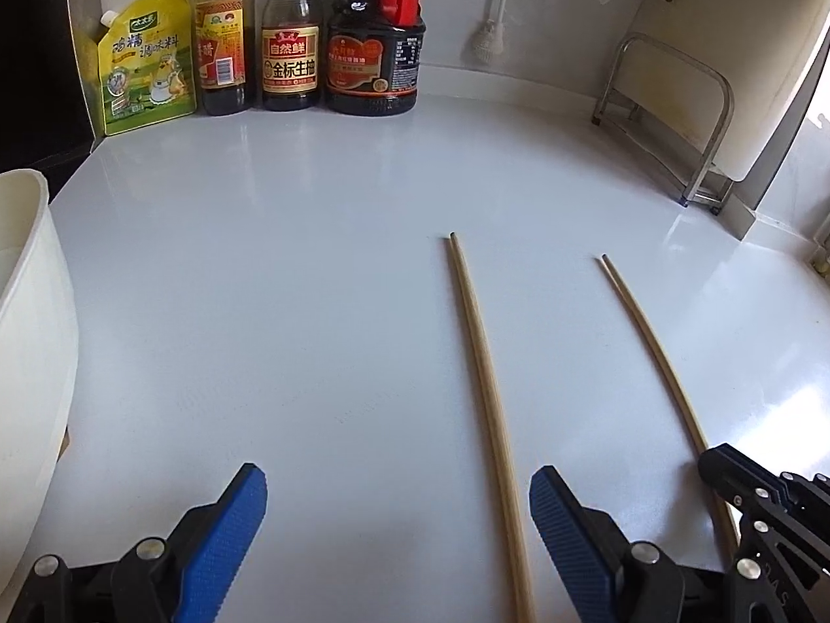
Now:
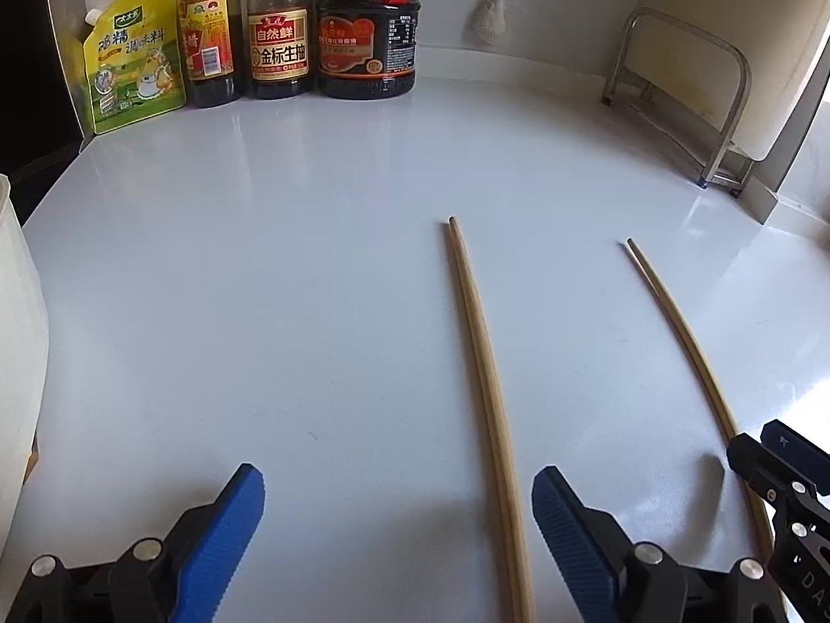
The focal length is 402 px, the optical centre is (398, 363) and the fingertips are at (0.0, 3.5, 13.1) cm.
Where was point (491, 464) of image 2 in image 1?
[492, 463]
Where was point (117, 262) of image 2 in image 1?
[139, 262]
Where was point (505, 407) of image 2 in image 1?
[503, 411]
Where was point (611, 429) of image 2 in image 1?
[598, 437]
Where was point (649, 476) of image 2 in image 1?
[634, 482]
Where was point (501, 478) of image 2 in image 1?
[502, 476]
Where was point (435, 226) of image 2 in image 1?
[436, 240]
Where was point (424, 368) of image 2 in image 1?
[430, 372]
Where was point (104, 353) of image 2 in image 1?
[130, 350]
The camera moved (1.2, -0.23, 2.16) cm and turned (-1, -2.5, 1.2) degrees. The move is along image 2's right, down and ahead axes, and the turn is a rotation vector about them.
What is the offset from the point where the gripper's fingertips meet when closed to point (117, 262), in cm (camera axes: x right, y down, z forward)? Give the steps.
In image 1: (139, 262)
Lens distortion: too large to triangulate
Depth by eye ≈ 19.1 cm
Right of the camera ≈ -16.8 cm
Down from the camera ≈ -6.0 cm
Offset = (right, down, depth) − fingertips = (-16.8, -6.0, 19.1) − (0.0, 3.5, 13.1) = (-16.8, -9.5, 6.0) cm
If I closed now, would that point be between the fingertips? no
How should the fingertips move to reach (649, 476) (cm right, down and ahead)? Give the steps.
In image 1: (634, 482)
Lens distortion: too large to triangulate
Depth by eye ≈ 13.9 cm
Right of the camera ≈ 10.5 cm
Down from the camera ≈ 4.7 cm
Offset = (right, down, depth) − fingertips = (10.5, 4.7, 13.9) − (0.0, 3.5, 13.1) = (10.5, 1.2, 0.8) cm
If I closed now, would that point be between the fingertips? no
